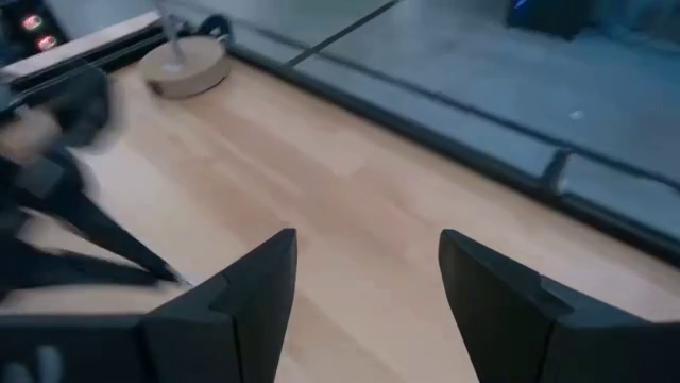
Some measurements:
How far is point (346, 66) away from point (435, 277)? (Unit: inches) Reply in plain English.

Estimated: 83.4 inches.

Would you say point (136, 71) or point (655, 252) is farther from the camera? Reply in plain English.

Point (136, 71) is further.

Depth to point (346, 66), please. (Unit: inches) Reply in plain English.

Its depth is about 88.6 inches.

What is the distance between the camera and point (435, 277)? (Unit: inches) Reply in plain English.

Estimated at 13.1 inches.

